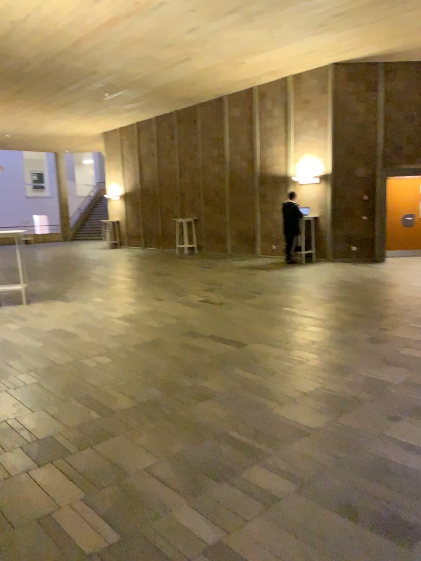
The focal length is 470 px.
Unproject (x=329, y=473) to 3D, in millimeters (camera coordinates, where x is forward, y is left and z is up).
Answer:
(2496, -638, -1065)

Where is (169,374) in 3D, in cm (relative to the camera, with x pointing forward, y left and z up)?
(409, 36, -88)

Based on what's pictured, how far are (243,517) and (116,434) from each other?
3.86ft

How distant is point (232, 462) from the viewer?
2619mm

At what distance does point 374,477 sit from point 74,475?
162 centimetres

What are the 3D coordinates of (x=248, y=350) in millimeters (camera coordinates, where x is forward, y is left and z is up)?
(4734, -387, -774)

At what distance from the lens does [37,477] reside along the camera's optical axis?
2564mm

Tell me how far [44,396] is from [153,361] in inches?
43.9

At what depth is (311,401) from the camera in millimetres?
3449

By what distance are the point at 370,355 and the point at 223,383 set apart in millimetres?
1549

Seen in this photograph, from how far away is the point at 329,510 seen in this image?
2.18 meters

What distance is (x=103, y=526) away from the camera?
2.12 m

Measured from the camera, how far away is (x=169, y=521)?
214 cm

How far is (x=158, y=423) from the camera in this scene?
3.16 metres

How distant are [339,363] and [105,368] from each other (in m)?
2.15

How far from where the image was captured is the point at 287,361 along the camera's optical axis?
14.3 feet

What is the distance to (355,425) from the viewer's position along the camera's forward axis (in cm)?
306
